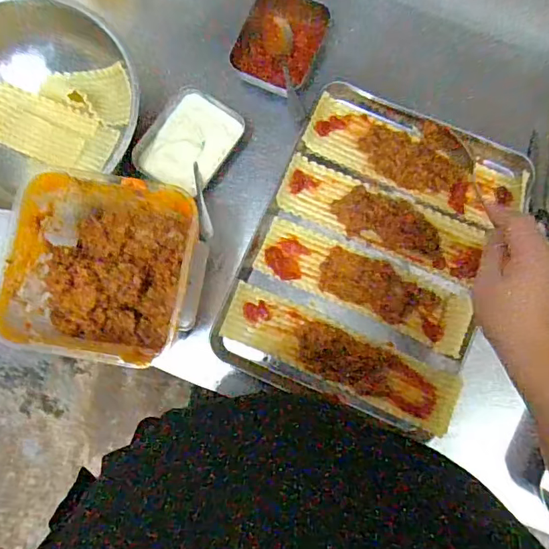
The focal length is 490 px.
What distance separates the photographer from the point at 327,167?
0.66 m

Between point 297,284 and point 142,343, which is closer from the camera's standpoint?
point 142,343

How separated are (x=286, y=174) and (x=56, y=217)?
0.28m

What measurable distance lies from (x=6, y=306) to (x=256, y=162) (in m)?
0.34

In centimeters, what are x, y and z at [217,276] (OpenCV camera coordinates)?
(-7.3, 0.3, 63.7)

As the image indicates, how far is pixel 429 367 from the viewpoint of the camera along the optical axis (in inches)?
24.57

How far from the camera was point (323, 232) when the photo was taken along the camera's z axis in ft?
2.12

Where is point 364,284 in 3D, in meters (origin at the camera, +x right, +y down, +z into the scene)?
(0.117, 0.013, 0.640)

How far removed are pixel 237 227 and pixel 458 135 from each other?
0.31m

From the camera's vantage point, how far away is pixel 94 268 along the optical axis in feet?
1.71

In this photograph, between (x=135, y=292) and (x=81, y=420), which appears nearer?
(x=135, y=292)

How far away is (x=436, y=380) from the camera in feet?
2.03

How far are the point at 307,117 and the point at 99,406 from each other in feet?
3.45

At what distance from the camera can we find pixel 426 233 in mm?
639

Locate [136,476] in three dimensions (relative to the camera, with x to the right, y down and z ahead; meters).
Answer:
(-0.110, 0.161, 0.393)

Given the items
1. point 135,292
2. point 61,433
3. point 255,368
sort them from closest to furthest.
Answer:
1. point 135,292
2. point 255,368
3. point 61,433

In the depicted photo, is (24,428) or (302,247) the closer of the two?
(302,247)

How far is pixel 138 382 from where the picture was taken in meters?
1.39

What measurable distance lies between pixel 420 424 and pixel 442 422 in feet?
0.09

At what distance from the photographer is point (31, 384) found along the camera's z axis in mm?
1368

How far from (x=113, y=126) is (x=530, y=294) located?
1.756ft

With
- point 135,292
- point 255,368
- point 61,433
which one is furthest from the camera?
point 61,433

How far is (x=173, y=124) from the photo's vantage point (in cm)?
63.6
